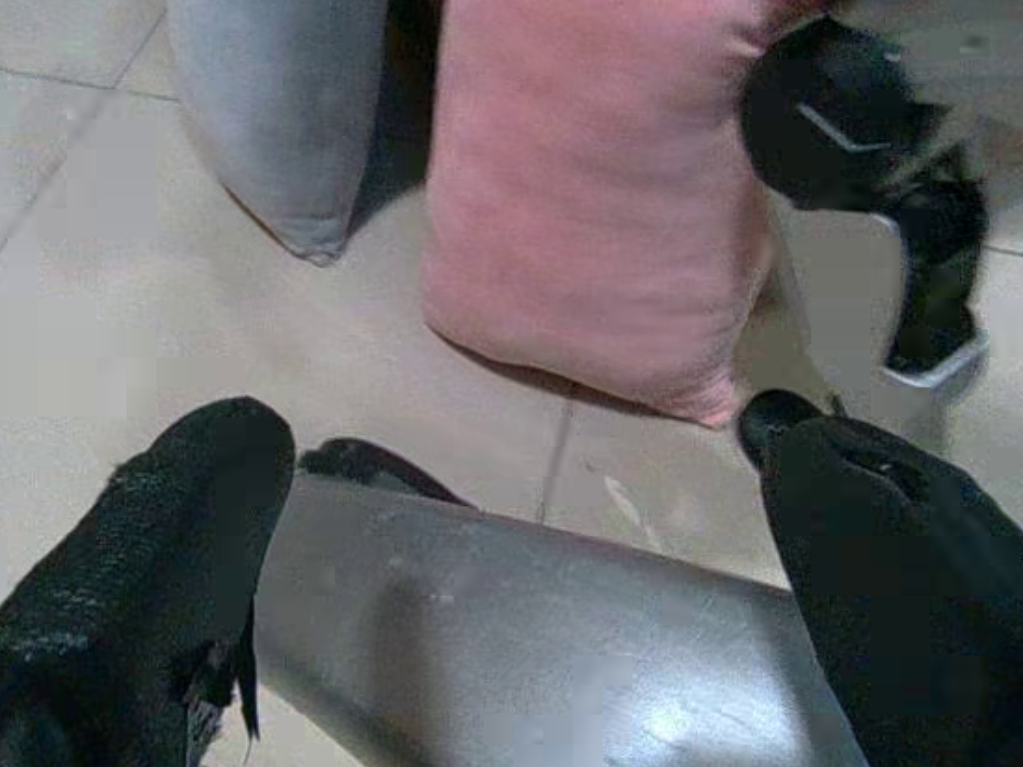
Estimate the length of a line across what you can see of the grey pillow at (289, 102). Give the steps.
Real size ≈ 16.1 cm
Edges: (185, 102), (374, 102)
Size in pixels = 374 - 185 = 189 px
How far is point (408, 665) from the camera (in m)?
0.15
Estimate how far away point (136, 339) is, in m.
0.65
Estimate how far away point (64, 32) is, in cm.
81.9
